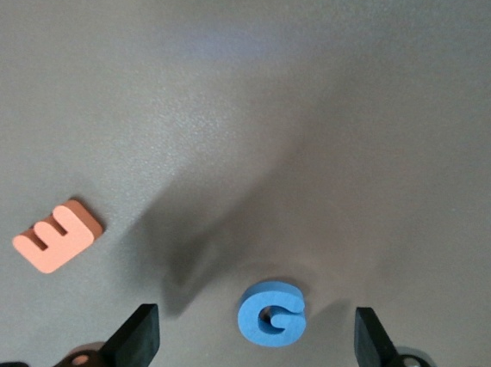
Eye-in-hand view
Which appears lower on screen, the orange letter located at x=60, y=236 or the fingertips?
The fingertips are lower in the picture.
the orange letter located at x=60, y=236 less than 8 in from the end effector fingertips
yes
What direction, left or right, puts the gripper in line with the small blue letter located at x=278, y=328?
Right, that's it.
